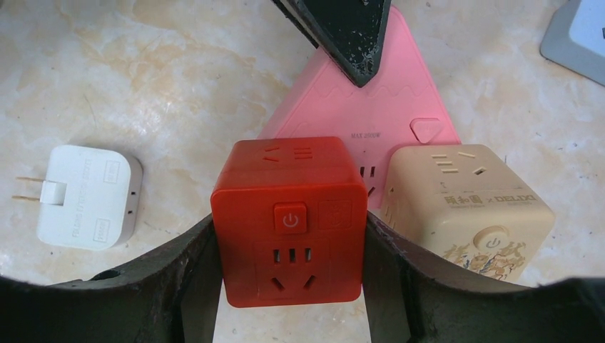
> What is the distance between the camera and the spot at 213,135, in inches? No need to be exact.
9 in
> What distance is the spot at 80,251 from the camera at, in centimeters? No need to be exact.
21 cm
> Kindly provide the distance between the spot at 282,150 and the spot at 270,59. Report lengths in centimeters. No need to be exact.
11 cm
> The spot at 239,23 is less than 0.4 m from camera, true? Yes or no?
yes
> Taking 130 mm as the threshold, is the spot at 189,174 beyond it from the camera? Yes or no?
yes
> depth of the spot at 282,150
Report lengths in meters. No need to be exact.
0.14 m
